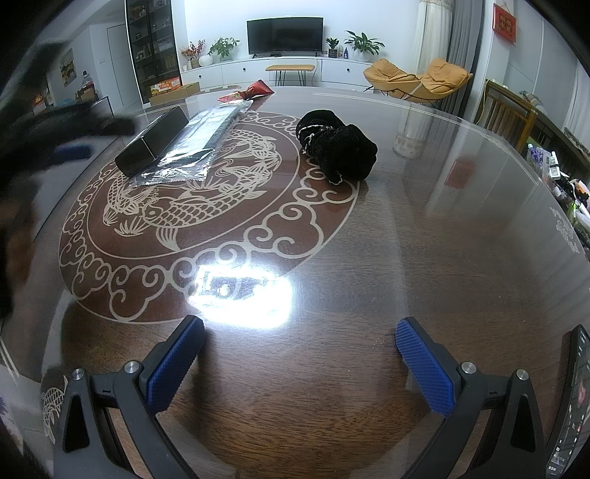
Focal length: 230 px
Operator: camera to the spot at column 253, row 443 distance pls
Give it in mm.
Robot: 80 mm
Operator: In this picture, how far from the camera is the spot at column 206, row 283? Give it in mm.
Robot: 133 mm
Operator: distance camera the spot at column 415, row 355
Give it in mm.
Robot: 86 mm
Operator: What's the distance to the spot at column 364, row 67 from the camera position? Give it in mm.
Robot: 1913 mm
Operator: How far does the spot at column 134, row 338 lie from the point of view of this shot? Give it in mm.
Robot: 108 mm
Operator: When you look at this picture and think about how far things are from the camera, which would you say is nearer, the spot at column 180, row 167 or the spot at column 264, row 134?
Robot: the spot at column 180, row 167
Operator: Work out how far the spot at column 134, row 338 is from the spot at column 364, row 67. Give it in mm.
Robot: 3015 mm
